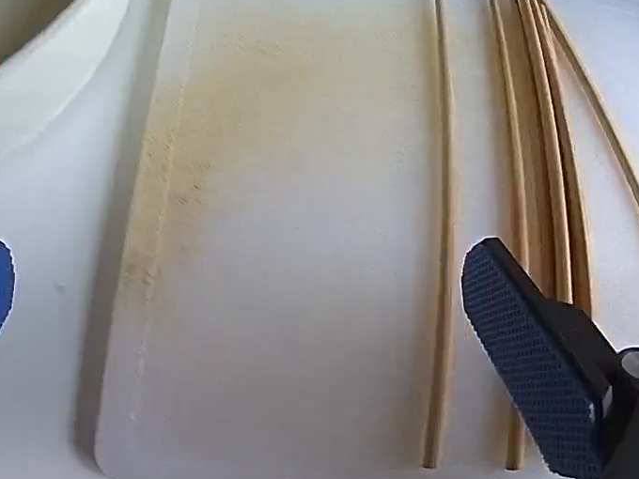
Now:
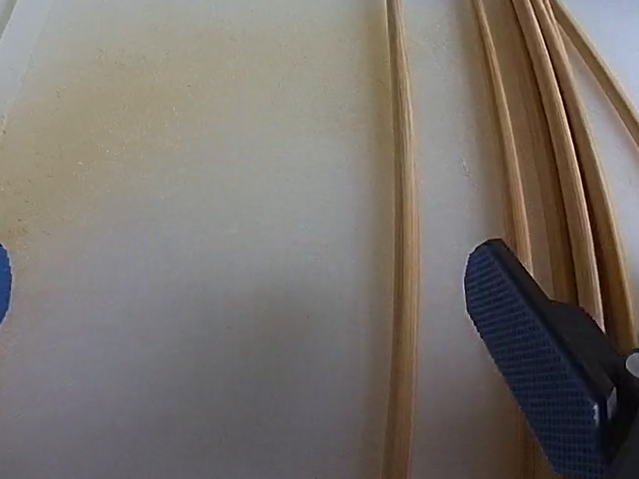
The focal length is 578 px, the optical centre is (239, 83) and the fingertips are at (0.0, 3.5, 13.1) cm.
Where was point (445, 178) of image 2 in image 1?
[473, 179]
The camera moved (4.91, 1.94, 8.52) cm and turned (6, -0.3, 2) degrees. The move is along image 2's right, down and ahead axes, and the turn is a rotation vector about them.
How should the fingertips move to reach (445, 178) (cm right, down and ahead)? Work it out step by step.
In image 1: (473, 179)
Lens distortion: too large to triangulate
Depth by eye ≈ 16.2 cm
Right of the camera ≈ 6.1 cm
Down from the camera ≈ 2.8 cm
From the fingertips = (right, down, depth) - fingertips = (6.1, 2.8, 16.2) - (0.0, 3.5, 13.1) = (6.1, -0.7, 3.1) cm
Is that point where the fingertips would close? no
